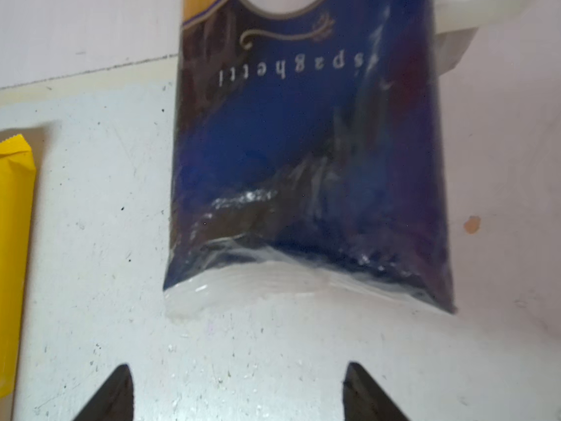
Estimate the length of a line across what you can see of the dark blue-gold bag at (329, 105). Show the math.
Actual span ≈ 7.8 cm
Edge pixels: (175, 108), (438, 103)
Span in pixels = √((438 - 175)² + (108 - 103)²) = 263 px
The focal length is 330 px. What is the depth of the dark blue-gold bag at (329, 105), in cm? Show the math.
Depth = focal length · actual span / span in pixels = 330 · 7.8 / 263 = 9.8 cm
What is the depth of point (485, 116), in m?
0.157
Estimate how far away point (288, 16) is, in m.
0.101
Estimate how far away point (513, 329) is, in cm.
14.3
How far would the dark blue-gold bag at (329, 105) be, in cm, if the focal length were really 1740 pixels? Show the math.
Depth = focal length · actual span / span in pixels = 1740 · 7.8 / 263 = 51.6 cm
